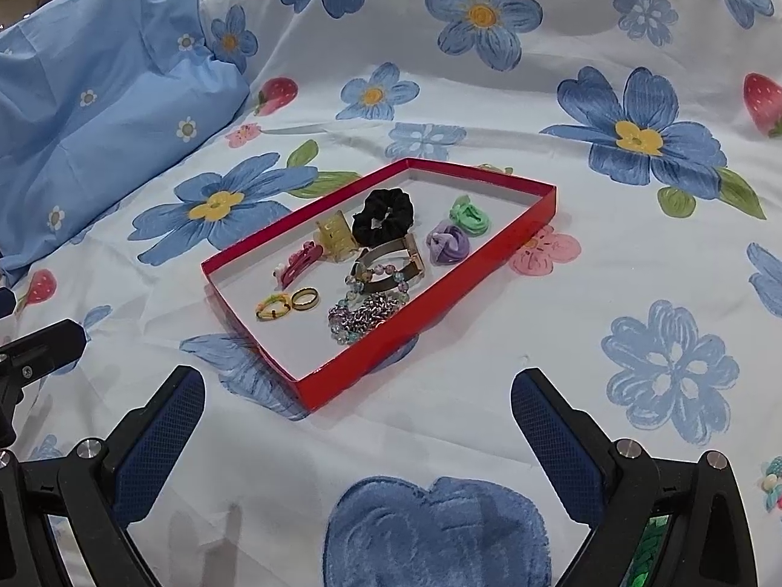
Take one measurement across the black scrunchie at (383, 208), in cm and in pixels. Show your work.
Actual span ≈ 6.6 cm
Edges: (352, 227), (412, 205)
Span in pixels = √((412 - 352)² + (227 - 205)²) = 64 px
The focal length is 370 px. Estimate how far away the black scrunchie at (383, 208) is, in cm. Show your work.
Depth = focal length × actual span / span in pixels = 370 × 6.6 / 64 = 38.2 cm
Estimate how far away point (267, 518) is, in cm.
14.2
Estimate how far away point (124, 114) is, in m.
0.620
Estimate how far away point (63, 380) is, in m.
0.219
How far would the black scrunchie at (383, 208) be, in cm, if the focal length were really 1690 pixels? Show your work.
Depth = focal length × actual span / span in pixels = 1690 × 6.6 / 64 = 174.3 cm
